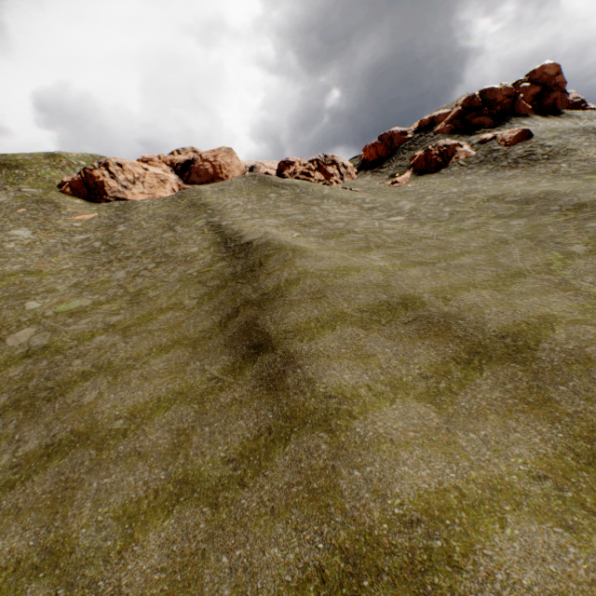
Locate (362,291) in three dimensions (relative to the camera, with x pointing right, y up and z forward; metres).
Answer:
(2.74, 0.26, 12.60)

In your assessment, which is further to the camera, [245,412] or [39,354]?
[39,354]

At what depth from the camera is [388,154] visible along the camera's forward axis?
4753 cm

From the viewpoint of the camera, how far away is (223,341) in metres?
11.8

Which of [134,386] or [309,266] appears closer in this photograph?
[134,386]

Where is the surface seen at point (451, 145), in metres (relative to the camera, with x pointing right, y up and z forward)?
(18.54, 18.43, 36.06)

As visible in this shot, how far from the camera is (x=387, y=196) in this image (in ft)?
105

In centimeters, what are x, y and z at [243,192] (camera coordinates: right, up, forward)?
(-614, 1192, 3359)

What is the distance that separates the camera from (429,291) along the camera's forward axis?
12336 millimetres

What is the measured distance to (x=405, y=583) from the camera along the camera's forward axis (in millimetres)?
4766

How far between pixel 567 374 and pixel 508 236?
11.7m

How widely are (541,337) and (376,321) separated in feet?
16.3

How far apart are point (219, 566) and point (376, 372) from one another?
5877 millimetres

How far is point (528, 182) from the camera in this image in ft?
80.5

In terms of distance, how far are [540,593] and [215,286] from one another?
14952 mm

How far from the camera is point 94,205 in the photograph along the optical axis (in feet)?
122

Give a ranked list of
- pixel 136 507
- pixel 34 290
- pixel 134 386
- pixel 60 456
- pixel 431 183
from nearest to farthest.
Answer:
pixel 136 507 → pixel 60 456 → pixel 134 386 → pixel 34 290 → pixel 431 183

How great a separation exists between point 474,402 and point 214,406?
7.34 m

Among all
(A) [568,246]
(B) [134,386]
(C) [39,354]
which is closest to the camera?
(B) [134,386]

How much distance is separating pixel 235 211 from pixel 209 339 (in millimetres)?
17771

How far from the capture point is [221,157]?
4309 centimetres

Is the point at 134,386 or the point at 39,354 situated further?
the point at 39,354

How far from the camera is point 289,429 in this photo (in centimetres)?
761
